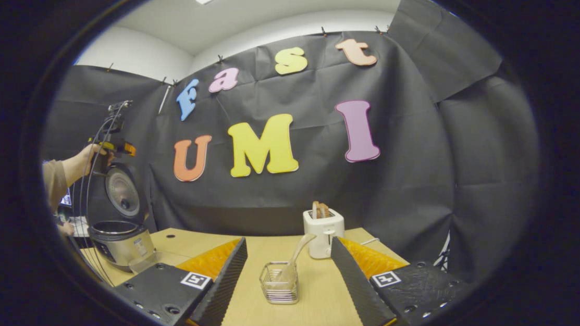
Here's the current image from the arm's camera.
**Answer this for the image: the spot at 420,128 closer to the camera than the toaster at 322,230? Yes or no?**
No

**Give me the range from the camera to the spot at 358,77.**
I'd say 73.7 cm.

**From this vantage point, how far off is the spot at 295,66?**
The depth is 85.9 cm.

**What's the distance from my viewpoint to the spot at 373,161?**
It's about 69.6 cm away.

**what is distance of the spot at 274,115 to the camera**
Approximately 83.9 cm.

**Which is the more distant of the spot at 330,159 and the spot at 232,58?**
The spot at 232,58 is the farther one.

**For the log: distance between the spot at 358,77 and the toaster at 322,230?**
Somewhere around 82.2 cm.

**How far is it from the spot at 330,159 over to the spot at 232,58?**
Close to 112.3 cm.

